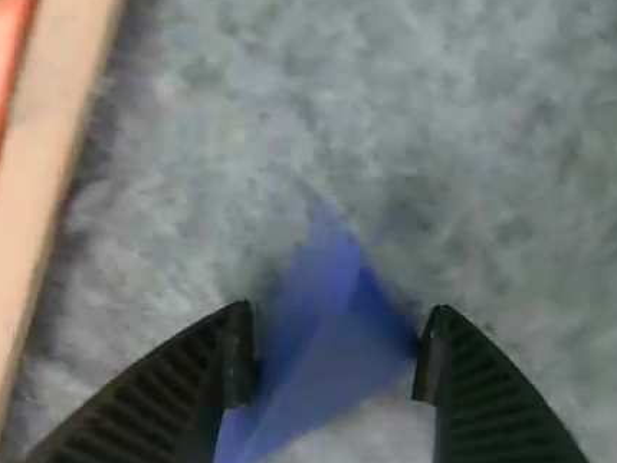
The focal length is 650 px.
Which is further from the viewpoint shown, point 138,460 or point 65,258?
point 65,258

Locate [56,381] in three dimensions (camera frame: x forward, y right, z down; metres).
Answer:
(0.130, -0.050, 0.030)

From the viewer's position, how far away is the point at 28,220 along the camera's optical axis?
0.107m

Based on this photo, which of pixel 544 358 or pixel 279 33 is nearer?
pixel 279 33

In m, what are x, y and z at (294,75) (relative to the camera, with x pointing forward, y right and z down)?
(0.111, -0.002, -0.027)

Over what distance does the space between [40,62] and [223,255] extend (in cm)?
4.6

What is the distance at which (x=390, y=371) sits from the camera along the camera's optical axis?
12.7 cm

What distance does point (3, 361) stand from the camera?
0.383 ft

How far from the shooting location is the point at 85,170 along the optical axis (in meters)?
0.114

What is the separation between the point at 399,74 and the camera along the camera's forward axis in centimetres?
11.2

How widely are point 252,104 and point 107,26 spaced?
0.027 metres

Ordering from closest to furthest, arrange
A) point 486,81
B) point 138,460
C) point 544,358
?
point 138,460, point 486,81, point 544,358

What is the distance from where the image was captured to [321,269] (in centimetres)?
12.2

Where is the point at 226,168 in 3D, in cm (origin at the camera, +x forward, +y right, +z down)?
(11.6, -1.5, -1.1)

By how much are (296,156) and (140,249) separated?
34 mm

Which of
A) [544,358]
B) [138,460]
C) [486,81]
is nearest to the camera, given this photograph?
[138,460]

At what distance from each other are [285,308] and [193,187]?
1.16 inches

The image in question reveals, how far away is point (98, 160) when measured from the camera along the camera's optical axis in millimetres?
113

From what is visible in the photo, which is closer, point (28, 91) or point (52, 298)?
point (28, 91)

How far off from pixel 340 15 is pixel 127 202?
0.050 metres

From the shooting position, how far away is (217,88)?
11.0 cm

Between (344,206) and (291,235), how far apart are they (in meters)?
0.011

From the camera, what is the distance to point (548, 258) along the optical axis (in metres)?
0.128
